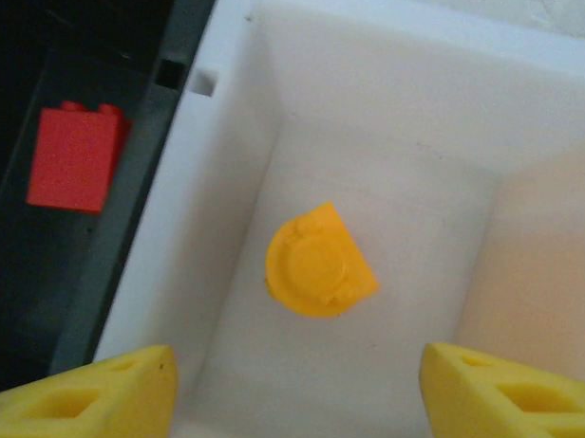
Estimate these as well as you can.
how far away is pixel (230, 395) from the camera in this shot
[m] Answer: 0.161 m.
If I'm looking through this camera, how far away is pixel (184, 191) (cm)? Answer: Looks like 9.1 cm.
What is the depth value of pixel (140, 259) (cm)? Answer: Close to 9.1 cm.
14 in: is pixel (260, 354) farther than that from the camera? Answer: No
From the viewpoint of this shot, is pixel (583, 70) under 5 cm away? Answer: No
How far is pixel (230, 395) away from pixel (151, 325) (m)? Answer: Around 0.088 m, point to point.
